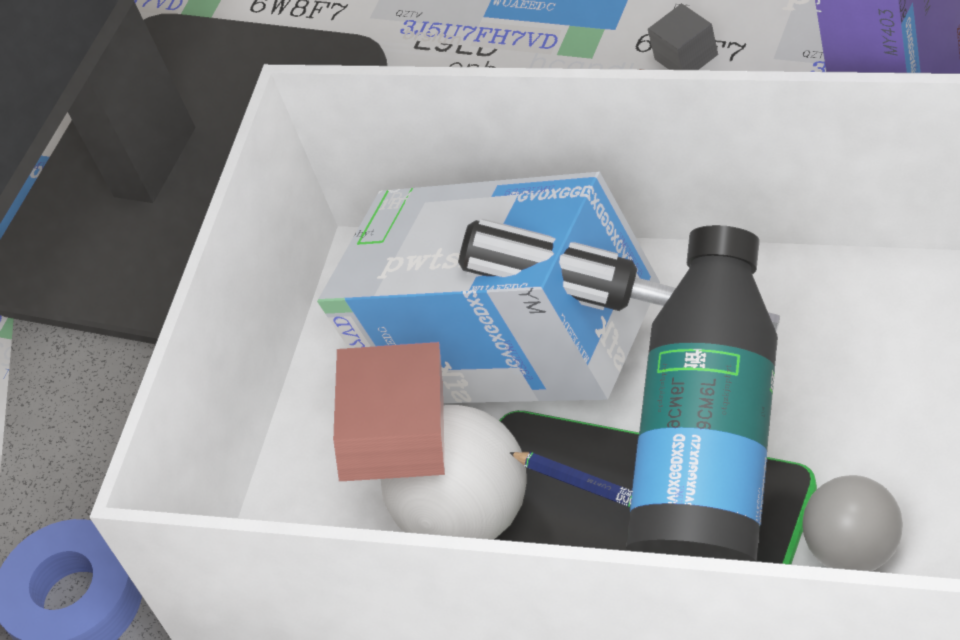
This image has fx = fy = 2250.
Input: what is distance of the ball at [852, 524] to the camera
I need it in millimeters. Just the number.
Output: 950
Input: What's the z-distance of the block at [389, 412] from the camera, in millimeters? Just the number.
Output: 961
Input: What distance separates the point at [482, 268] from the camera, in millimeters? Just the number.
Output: 992
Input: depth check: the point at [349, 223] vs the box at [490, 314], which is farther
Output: point at [349, 223]
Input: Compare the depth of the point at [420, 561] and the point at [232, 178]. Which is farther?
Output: point at [232, 178]
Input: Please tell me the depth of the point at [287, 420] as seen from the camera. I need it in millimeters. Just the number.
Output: 1106
